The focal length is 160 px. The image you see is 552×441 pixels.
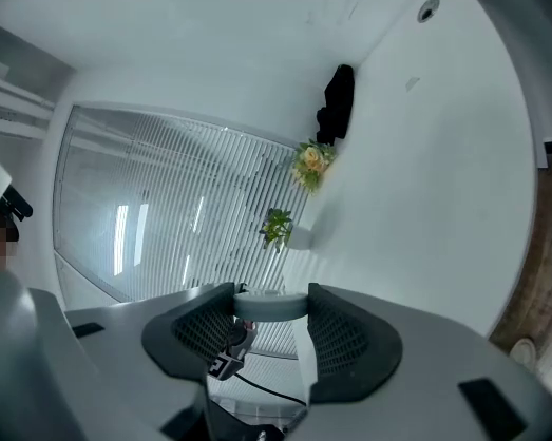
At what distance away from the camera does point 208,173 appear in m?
0.621

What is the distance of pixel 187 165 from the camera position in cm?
60.7

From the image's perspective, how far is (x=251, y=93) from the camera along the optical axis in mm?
526

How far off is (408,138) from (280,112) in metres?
0.520

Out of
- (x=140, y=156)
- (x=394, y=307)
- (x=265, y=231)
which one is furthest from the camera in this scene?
(x=140, y=156)

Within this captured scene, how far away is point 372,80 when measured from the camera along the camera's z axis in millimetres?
280

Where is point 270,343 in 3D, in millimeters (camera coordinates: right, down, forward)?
(-23, 630, 719)

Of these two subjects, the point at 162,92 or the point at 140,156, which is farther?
the point at 140,156

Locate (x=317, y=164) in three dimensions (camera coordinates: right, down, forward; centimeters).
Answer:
(12.1, -16.3, 44.3)

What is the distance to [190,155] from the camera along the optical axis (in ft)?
1.977

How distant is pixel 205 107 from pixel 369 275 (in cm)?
75.1

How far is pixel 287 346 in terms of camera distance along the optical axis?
2.394 feet

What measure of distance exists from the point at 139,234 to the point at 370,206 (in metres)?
0.910

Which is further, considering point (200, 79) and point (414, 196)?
point (200, 79)

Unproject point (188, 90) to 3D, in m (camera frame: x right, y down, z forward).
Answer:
(-0.374, -0.552, 0.503)

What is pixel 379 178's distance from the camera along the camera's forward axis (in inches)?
8.85

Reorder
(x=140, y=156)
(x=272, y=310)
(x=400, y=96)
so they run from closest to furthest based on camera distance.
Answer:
(x=272, y=310) → (x=400, y=96) → (x=140, y=156)

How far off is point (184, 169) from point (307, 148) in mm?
516

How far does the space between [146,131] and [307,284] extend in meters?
0.921

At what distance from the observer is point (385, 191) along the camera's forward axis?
20.6 cm

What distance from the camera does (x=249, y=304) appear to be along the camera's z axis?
101 mm

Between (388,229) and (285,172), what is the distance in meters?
0.510
